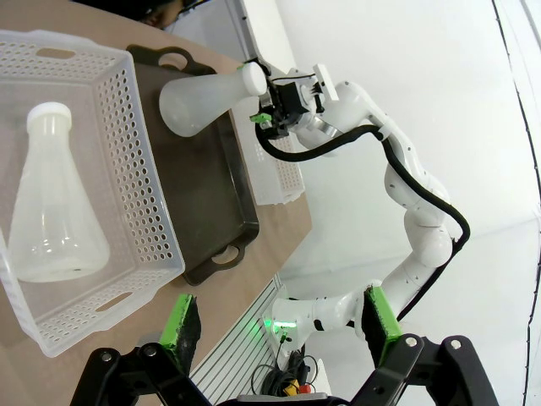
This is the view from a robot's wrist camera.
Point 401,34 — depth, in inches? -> About 54.5 inches
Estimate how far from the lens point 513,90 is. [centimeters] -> About 129.2 centimeters
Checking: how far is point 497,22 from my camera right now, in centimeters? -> About 117.6 centimeters
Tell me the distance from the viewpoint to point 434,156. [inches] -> About 63.1 inches
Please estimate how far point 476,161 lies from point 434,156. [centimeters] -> About 28.2 centimeters
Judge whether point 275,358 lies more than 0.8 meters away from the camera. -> Yes
